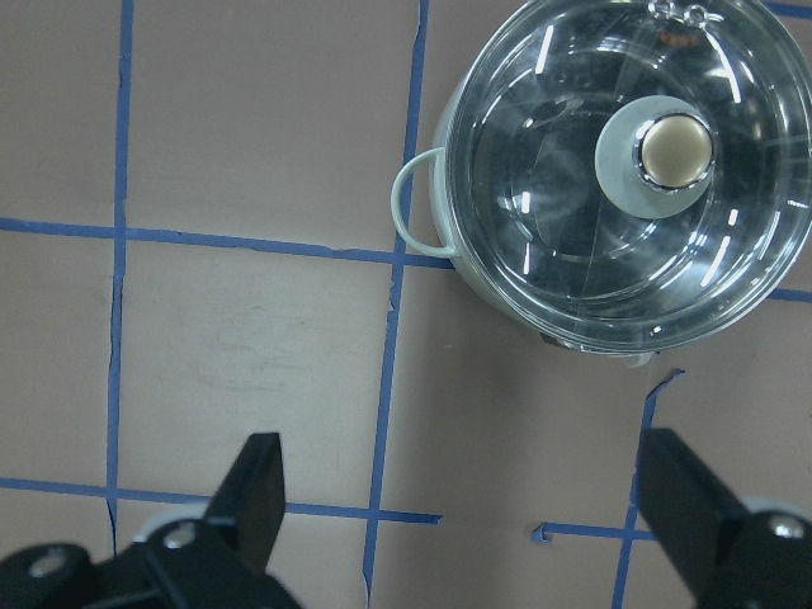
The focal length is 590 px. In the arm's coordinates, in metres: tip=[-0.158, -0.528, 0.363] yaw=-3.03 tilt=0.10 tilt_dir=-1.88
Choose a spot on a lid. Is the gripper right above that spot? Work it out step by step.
Lid: at (629, 170)
Going straight down, the gripper lands at: (423, 299)
Offset right in the image ≈ 0.111 m
Offset up in the image ≈ 0.089 m
Image right, in the arm's axes = (cos(yaw), sin(yaw)) = (cos(-3.03), sin(-3.03)) = (-0.994, -0.111)
Image up, in the arm's axes = (-sin(yaw), cos(yaw)) = (0.111, -0.994)
Move = offset right × image right + offset up × image up = 0.111 × (-0.994, -0.111) + 0.089 × (0.111, -0.994) = (-0.100, -0.101) m
Target = tip + move = (-0.158, -0.528) + (-0.100, -0.101) = (-0.258, -0.629) m
Length of the move = √((-0.100)² + (-0.101)²) = 0.142 m
Lined up (within 0.02 m)? 0.142 ≥ 0.02, so no
